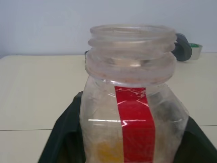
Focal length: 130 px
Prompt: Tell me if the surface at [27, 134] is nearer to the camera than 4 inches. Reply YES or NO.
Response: NO.

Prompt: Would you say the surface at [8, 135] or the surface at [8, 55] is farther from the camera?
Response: Looks like the surface at [8, 55].

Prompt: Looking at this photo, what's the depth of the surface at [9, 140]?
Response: About 7.5 inches from the camera.

